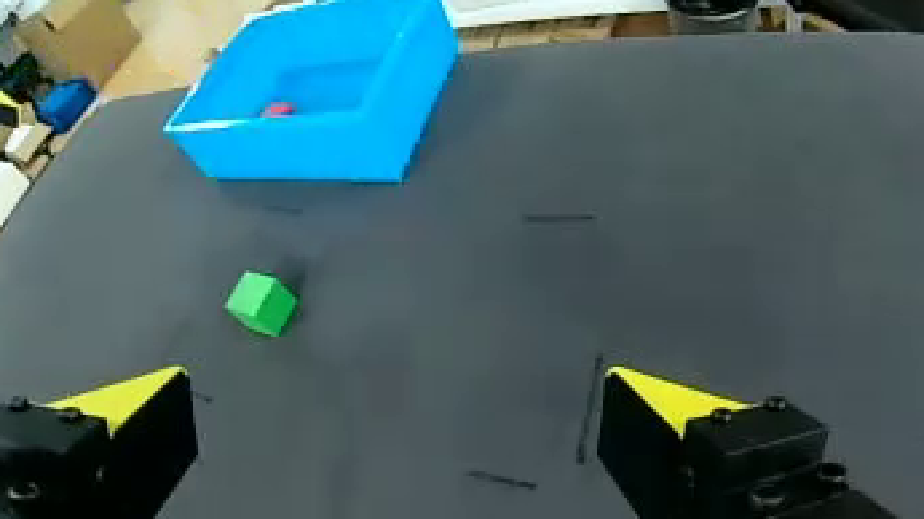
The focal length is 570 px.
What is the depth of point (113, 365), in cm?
40.0
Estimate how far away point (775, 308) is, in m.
0.245
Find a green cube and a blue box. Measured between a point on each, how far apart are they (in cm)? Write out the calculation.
Green cube: at (263, 300), depth ≈ 34.8 cm
Blue box: at (295, 151), depth ≈ 42.6 cm
Difference in the image plane ≈ 10.0 cm
Depth difference = 42.6 − 34.8 = 7.8 cm
Total distance = √(difference in the image plane² + depth difference²) = √(10.0² + 7.8²) = 12.7 cm
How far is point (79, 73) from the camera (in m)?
2.865
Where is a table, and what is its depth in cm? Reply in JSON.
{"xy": [804, 250], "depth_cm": 25.7}
